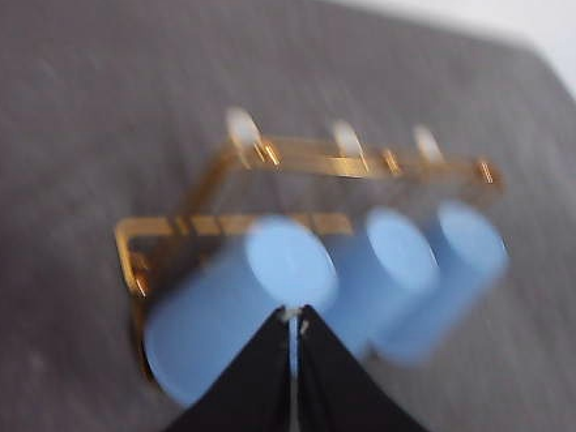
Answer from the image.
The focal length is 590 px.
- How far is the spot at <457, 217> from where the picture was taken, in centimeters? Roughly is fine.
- 43 cm.
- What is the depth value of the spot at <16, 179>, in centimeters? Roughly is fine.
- 44 cm.
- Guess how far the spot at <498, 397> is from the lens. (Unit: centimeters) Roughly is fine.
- 55 cm.
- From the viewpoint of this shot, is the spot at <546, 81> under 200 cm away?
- Yes.
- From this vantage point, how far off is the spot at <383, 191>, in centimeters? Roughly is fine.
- 64 cm.
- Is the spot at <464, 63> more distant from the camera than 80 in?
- No.
